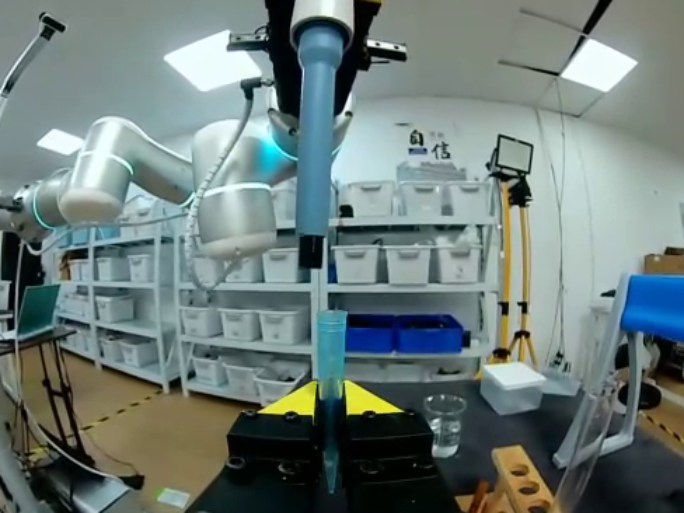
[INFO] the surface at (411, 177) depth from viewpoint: 7.7 ft
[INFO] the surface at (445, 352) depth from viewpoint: 5.5 ft
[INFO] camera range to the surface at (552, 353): 6.6 ft
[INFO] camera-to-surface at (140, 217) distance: 7.2 ft
